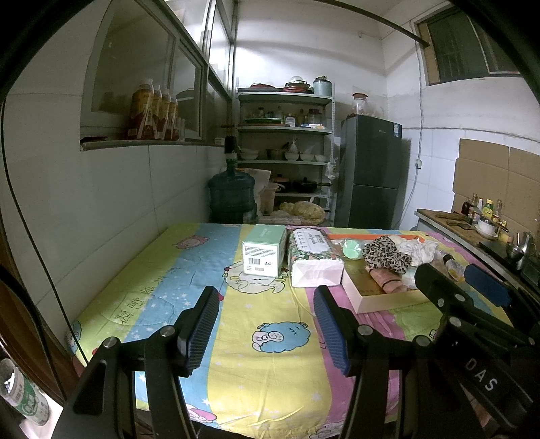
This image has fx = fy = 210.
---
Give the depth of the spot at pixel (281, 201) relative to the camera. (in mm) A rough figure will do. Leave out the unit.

2156

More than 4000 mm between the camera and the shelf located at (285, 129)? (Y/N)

N

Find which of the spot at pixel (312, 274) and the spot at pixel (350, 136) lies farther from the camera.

spot at pixel (350, 136)

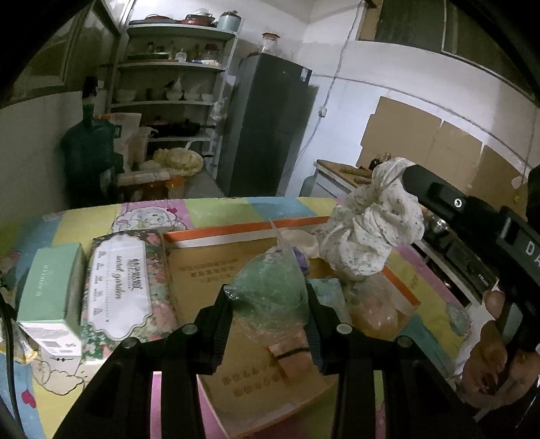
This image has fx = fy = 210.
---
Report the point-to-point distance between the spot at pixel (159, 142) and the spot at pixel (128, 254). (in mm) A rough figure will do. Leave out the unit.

1799

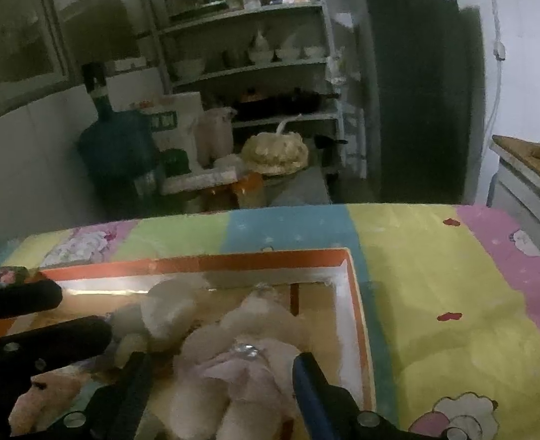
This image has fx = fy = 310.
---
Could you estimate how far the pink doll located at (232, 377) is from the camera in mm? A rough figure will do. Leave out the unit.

125

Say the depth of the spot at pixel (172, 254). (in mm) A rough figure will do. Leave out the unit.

303

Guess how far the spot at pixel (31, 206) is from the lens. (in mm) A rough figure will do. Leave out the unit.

683

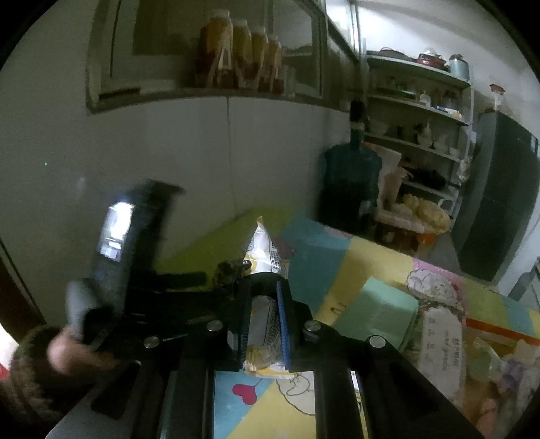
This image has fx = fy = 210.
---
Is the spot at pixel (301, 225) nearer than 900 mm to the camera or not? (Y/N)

Y

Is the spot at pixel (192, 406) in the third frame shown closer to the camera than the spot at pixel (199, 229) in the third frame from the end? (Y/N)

Y

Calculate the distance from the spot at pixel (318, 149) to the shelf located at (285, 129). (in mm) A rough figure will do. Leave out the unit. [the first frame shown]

519

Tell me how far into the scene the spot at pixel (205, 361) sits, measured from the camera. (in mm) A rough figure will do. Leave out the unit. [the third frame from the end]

64

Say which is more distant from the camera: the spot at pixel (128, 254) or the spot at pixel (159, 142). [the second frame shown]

spot at pixel (159, 142)

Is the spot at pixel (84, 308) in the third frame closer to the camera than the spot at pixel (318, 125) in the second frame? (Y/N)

Y

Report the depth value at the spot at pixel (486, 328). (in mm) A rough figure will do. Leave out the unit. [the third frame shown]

170

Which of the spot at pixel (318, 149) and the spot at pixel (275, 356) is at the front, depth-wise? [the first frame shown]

spot at pixel (275, 356)

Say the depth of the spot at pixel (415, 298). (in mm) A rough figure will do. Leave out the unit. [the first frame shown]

262

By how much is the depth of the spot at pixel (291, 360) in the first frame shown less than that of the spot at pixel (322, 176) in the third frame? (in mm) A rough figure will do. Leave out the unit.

933

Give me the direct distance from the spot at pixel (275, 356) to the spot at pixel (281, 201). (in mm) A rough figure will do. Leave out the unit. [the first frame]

2011

